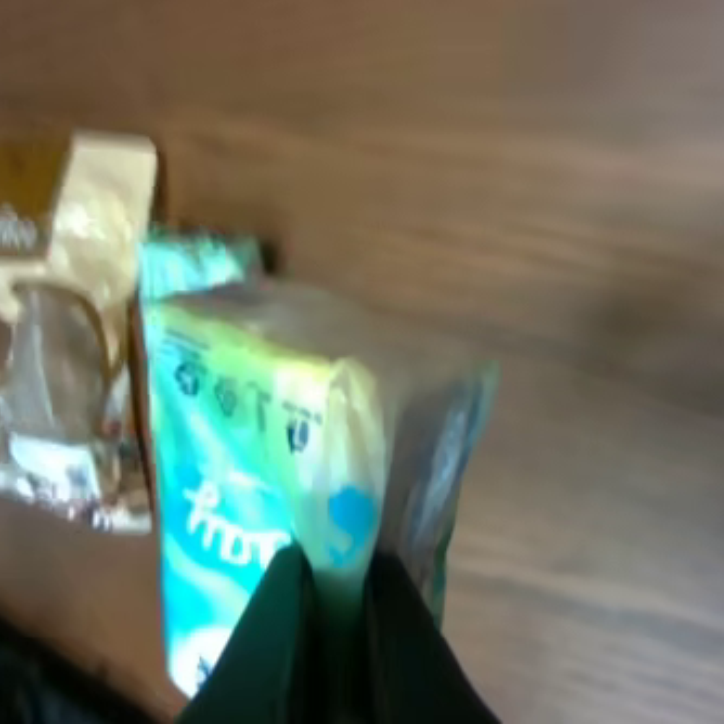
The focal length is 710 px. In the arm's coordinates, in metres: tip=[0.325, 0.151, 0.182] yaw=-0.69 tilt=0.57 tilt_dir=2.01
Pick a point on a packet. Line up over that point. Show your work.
Packet: pixel (40, 202)
Going straight down, the gripper lands at: (356, 587)
Error right in the image ≈ -0.274 m
Error up in the image ≈ 0.046 m
Image right, in the arm's axes = (cos(yaw), sin(yaw)) = (cos(-0.69), sin(-0.69)) = (0.771, -0.637)
Image up, in the arm's axes = (-sin(yaw), cos(yaw)) = (0.637, 0.771)
Move = error right × image right + error up × image up = -0.274 × (0.771, -0.637) + 0.046 × (0.637, 0.771) = (-0.182, 0.210) m
Goal = tip + move = (0.325, 0.151) + (-0.182, 0.210) = (0.143, 0.361) m
Length of the move = √((-0.182)² + 0.210²) = 0.278 m
Lined up already (within 0.02 m)? 0.278 ≥ 0.02, so no
